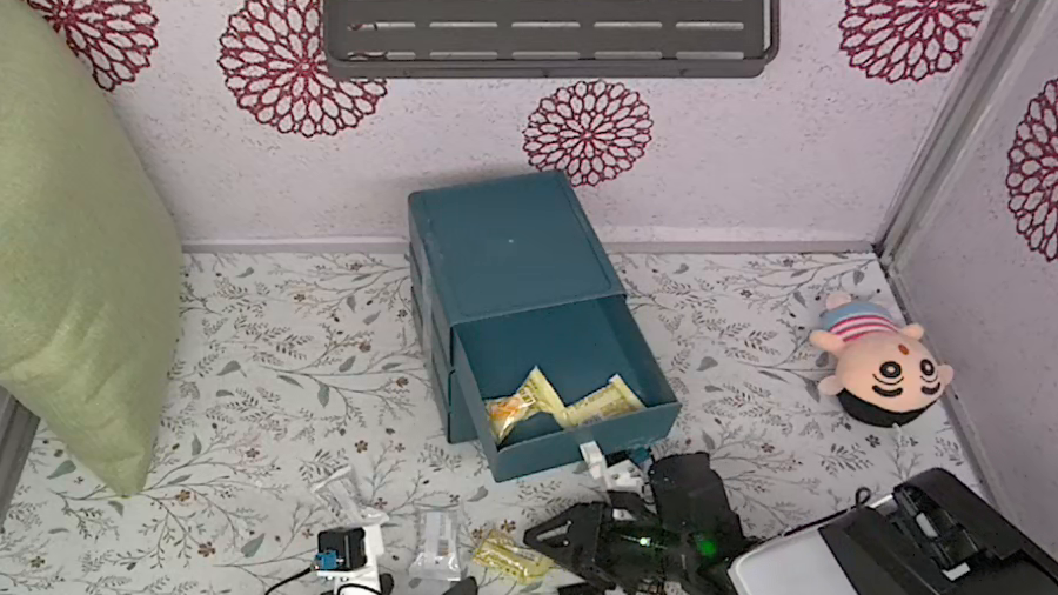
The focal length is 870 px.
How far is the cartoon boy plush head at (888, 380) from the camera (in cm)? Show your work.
Real size ≈ 11.9 cm
Edges: (856, 420), (920, 339)
Size in the image = sqrt((920 - 856)^2 + (420 - 339)^2) = 103 px
Distance from the camera = focal length * real size / size in the image = 870 * 11.9 / 103 = 100.5 cm
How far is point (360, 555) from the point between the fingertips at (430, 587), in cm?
12.5
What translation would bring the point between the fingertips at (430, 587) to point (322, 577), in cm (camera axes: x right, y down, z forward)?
-8.5, -3.7, -10.2
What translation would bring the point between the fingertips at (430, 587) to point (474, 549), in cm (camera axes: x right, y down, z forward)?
4.6, 0.2, 14.6
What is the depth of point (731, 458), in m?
1.028
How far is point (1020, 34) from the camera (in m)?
0.993
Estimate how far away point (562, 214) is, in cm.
97.0
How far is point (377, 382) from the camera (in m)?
1.104
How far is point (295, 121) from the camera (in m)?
1.129
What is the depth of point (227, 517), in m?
0.977
